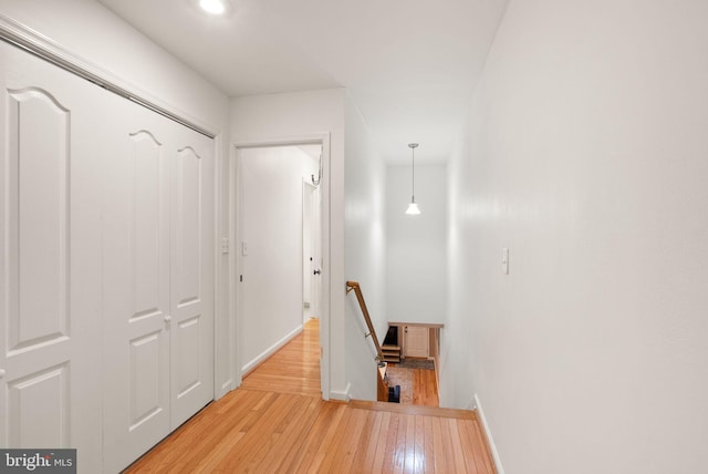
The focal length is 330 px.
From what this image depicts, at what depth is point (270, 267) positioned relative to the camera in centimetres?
379

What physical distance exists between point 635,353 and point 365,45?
210 cm

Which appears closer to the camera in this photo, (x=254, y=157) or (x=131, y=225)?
(x=131, y=225)

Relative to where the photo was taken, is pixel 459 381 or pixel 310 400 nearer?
pixel 310 400

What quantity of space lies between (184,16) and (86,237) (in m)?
1.30

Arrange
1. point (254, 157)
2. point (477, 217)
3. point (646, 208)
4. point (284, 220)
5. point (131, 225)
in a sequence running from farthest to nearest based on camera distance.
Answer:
point (284, 220) → point (254, 157) → point (477, 217) → point (131, 225) → point (646, 208)

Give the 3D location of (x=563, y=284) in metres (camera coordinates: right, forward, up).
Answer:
(0.65, 1.03, -0.15)

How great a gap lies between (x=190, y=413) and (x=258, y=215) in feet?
6.09

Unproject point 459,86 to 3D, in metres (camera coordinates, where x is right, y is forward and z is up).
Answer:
(0.88, 2.75, 1.24)

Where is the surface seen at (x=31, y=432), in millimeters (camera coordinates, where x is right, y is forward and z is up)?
(-1386, 1422, -839)

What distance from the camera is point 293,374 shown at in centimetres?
322

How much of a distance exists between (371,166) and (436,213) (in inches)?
87.3

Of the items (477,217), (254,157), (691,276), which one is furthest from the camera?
(254,157)

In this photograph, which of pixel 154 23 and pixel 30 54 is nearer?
pixel 30 54

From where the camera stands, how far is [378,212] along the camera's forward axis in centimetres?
495

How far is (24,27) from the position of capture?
1.37 metres

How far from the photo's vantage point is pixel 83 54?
162 centimetres

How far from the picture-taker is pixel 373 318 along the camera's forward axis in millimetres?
4477

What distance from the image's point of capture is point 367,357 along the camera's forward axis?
375 cm

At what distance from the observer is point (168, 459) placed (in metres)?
1.96

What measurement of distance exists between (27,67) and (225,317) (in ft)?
6.49

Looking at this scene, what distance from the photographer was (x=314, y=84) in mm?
2645

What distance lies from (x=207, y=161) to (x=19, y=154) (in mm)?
1242
